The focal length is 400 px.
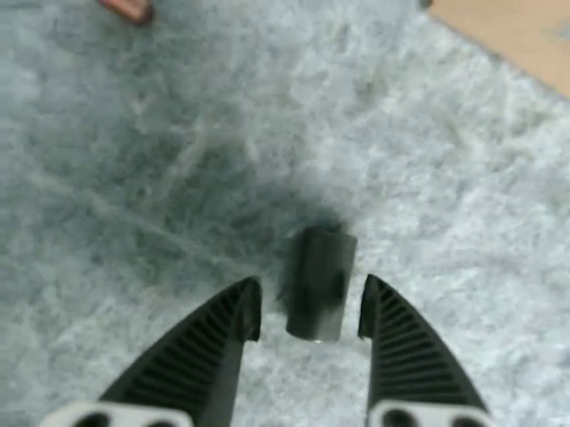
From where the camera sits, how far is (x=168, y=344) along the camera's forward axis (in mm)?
92

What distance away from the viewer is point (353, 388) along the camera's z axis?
135 millimetres

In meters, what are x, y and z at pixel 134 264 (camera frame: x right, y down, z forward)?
(-0.052, 0.016, 0.129)

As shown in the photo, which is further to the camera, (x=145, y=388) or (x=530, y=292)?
(x=530, y=292)

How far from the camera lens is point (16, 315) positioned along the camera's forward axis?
0.126 m

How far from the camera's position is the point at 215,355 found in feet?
0.306

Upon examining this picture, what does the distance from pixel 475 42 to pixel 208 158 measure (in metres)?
0.099

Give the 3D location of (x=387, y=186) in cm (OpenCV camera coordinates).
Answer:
(3.1, -0.9, 13.6)

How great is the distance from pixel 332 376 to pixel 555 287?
84 mm

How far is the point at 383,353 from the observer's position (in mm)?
93

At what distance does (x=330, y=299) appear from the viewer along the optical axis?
0.123 metres

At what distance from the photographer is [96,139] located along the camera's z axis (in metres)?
0.128

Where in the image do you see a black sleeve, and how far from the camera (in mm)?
(320,283), 123 mm

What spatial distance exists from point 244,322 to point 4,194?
3.38 inches

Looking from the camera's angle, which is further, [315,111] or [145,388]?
[315,111]

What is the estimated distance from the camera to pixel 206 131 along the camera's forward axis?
131 mm

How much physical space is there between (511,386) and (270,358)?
84 mm
